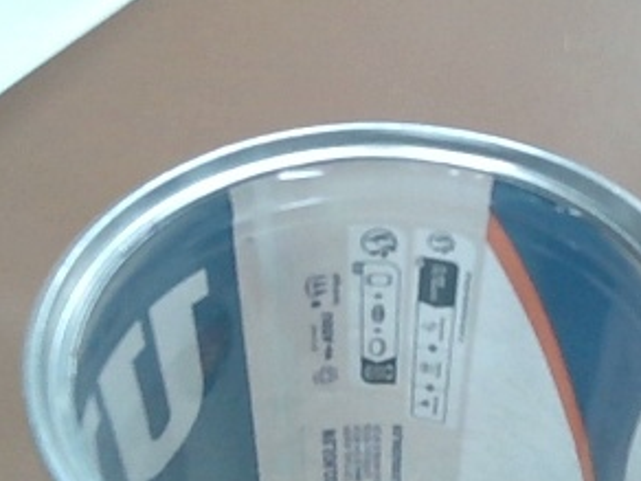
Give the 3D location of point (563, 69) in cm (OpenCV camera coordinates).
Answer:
(17.5, -12.4, 59.8)

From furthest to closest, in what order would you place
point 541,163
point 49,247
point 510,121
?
point 510,121 > point 49,247 > point 541,163

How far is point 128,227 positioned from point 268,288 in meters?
0.03

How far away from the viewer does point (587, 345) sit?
0.14 metres

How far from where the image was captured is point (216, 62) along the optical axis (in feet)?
1.93

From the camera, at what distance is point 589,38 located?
619 millimetres

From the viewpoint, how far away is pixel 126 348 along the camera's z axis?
140 mm

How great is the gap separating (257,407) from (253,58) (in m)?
0.45

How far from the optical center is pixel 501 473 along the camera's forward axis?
0.17 metres

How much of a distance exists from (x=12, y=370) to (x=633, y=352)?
38.4cm

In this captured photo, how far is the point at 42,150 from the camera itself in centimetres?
53.9

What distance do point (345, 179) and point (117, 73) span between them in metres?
0.46

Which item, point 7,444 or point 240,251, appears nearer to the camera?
point 240,251

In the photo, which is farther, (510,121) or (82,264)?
(510,121)

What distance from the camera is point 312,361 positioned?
16.7cm

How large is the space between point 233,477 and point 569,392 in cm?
7.0

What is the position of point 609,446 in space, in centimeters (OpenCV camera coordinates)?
(5.0, 3.6, 14.2)

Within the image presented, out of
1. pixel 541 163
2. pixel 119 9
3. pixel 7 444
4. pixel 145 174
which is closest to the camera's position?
pixel 541 163

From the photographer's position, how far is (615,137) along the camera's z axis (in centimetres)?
56.0

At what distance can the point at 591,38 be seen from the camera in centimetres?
61.9

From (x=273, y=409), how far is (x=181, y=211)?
1.95 inches

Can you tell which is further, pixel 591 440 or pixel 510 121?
pixel 510 121

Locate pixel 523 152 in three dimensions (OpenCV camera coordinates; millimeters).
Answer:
(34, -15, 140)
